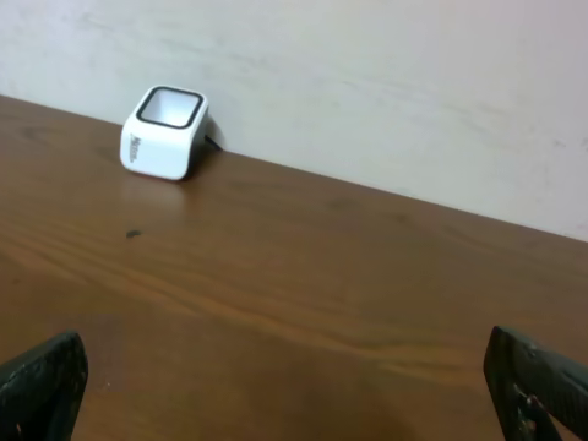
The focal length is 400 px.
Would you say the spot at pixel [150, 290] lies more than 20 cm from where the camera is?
yes
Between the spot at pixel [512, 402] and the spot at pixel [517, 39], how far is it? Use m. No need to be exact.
0.53 m
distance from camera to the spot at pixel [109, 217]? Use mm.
409 mm
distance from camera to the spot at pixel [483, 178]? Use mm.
581 mm
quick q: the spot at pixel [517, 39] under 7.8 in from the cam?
no
